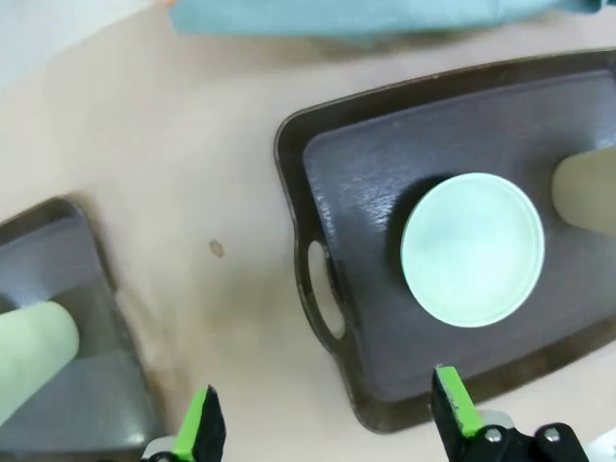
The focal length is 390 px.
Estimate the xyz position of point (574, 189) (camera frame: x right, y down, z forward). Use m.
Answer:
(0.226, -0.037, 0.281)

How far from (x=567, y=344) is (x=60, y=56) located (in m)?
0.579

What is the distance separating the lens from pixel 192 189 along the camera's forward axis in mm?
314

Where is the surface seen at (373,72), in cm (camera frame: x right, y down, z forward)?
(5.7, -13.8, 32.1)

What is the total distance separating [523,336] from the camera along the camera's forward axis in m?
0.336

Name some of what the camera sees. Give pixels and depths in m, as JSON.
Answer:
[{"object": "mint-green bowl", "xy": [473, 248], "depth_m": 0.307}]

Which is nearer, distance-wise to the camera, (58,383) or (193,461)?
(193,461)

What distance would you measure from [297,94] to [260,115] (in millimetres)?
35

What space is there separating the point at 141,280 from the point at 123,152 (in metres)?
0.111

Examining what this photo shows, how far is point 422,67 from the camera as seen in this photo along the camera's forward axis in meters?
0.325

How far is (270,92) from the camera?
0.313m

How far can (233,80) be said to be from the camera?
311 mm

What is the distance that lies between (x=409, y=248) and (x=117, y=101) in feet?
0.902

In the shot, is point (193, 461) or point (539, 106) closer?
point (193, 461)

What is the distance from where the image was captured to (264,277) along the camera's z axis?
1.069ft

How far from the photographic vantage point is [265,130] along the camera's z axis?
12.37 inches

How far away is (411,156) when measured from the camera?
0.321 m
